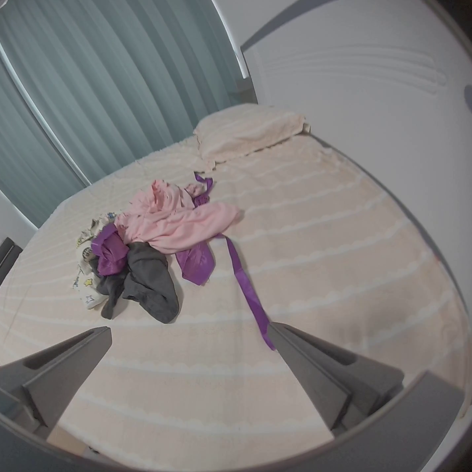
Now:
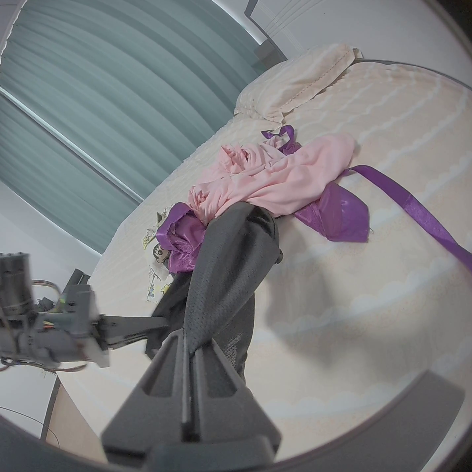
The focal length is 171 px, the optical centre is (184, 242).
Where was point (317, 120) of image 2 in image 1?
[233, 180]
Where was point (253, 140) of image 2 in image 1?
[187, 174]
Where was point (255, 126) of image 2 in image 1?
[195, 161]
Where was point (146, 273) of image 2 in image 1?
[75, 266]
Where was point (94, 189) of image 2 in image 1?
[45, 160]
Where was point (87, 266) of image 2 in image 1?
[20, 238]
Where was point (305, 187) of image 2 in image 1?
[181, 241]
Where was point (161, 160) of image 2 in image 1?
[117, 151]
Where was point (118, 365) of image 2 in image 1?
[45, 336]
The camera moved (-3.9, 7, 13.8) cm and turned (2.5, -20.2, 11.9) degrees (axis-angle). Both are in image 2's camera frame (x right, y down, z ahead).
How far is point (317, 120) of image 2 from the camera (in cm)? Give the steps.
In image 1: (233, 180)
Lens distortion: too large to triangulate
Depth ≈ 27.5 cm
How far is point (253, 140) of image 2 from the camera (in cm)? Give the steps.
In image 1: (187, 174)
Lens distortion: too large to triangulate
Depth ≈ 45.1 cm
